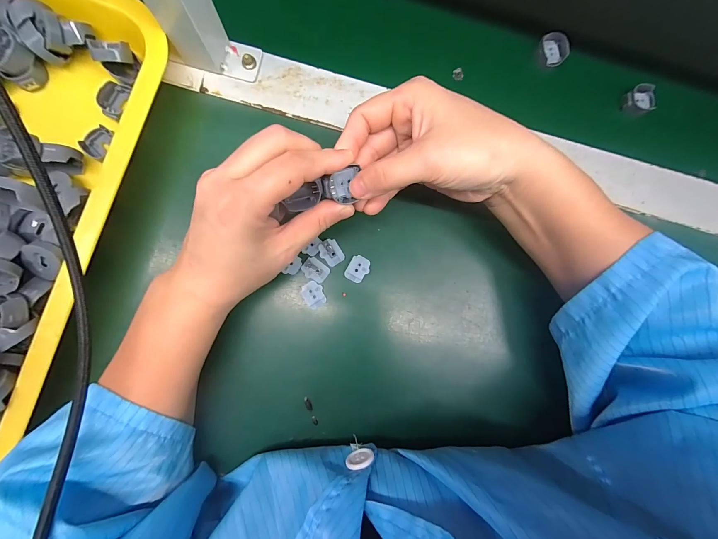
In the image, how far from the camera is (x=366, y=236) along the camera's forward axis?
258 millimetres

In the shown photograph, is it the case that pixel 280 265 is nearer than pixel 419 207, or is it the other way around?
pixel 280 265

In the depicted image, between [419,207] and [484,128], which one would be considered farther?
[419,207]

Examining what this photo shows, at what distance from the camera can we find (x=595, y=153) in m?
0.278

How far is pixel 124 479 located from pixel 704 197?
1.677ft

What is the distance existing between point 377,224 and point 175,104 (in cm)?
19.5

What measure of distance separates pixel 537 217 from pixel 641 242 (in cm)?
6.3

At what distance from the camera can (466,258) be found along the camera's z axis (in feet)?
0.861

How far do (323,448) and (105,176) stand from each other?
0.822 feet

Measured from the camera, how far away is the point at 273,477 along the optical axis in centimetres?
20.7

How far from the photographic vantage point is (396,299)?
0.258 m

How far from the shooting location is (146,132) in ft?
0.810

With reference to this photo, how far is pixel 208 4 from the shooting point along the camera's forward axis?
0.215 meters

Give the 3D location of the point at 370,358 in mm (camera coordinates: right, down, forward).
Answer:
(10, 75, 255)

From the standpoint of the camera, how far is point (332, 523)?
0.560 feet

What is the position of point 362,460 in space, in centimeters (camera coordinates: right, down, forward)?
(0.3, 13.1, 20.9)

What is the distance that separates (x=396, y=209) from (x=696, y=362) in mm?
213

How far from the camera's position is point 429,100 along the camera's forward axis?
0.575ft

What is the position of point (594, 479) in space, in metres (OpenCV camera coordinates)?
(0.148, 0.132, 0.190)

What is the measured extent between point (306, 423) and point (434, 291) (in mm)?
152

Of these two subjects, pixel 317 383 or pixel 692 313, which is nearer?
pixel 692 313
